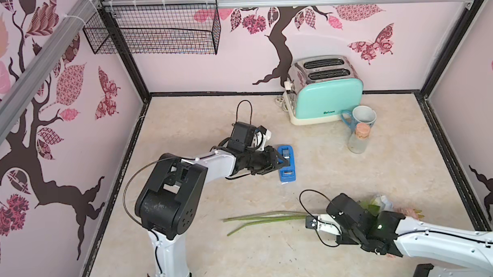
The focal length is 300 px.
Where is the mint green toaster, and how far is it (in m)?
(318, 88), 1.004 m
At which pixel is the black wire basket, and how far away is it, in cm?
(143, 23), 96.3 cm
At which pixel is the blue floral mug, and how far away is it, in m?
(365, 114), 1.058 m
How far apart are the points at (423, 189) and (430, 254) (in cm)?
46.3
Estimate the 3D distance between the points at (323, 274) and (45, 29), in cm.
95.2
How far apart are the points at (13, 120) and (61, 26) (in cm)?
30.1
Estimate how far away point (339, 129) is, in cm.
111.8
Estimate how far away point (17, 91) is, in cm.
62.3
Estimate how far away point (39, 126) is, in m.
0.713
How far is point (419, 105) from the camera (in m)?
1.206
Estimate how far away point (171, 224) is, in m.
0.511
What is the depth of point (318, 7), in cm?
99.9
